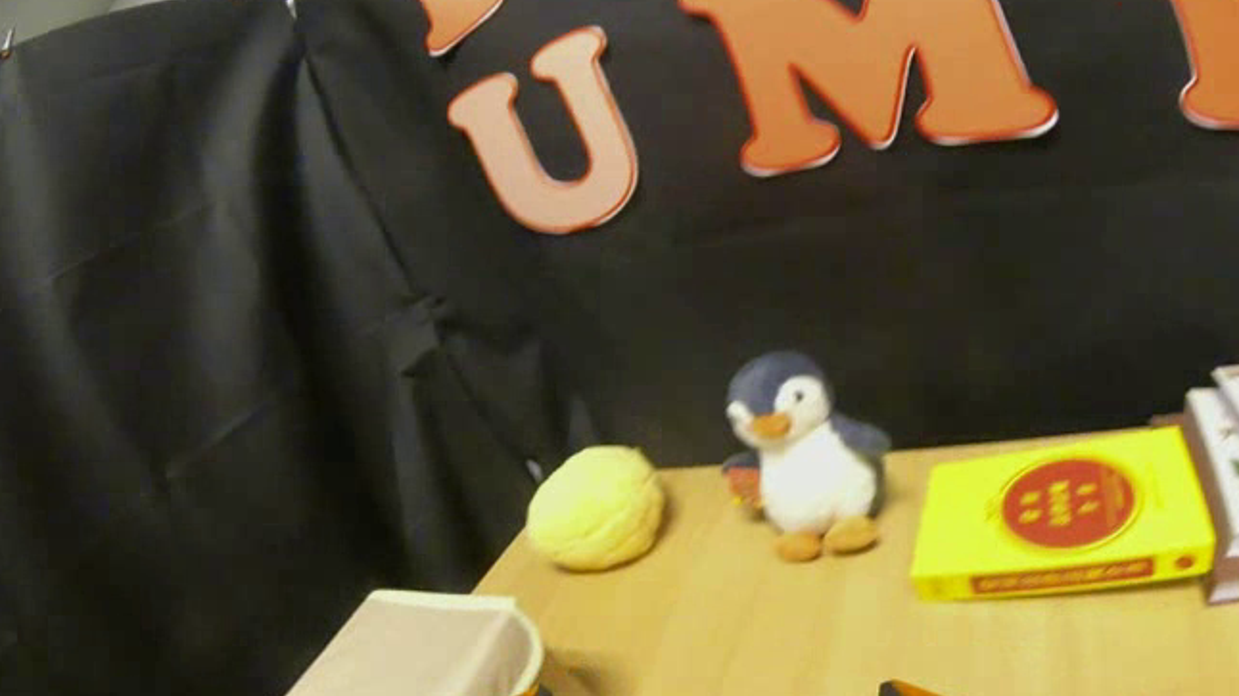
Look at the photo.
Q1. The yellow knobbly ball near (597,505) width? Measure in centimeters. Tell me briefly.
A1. The yellow knobbly ball near (597,505) is roughly 15.5 cm across.

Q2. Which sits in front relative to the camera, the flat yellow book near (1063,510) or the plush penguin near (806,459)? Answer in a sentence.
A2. Between the flat yellow book near (1063,510) and the plush penguin near (806,459), the one that comes first in depth is the flat yellow book.

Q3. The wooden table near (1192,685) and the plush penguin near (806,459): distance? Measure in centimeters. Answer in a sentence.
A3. The actual distance between the wooden table near (1192,685) and the plush penguin near (806,459) is close to 44.3 cm.

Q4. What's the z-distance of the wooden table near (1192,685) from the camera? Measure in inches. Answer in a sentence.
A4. The camera is separated from the wooden table near (1192,685) by 13.9 in.

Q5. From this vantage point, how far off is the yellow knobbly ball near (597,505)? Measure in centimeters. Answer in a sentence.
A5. The yellow knobbly ball near (597,505) sits 70.4 cm from the camera.

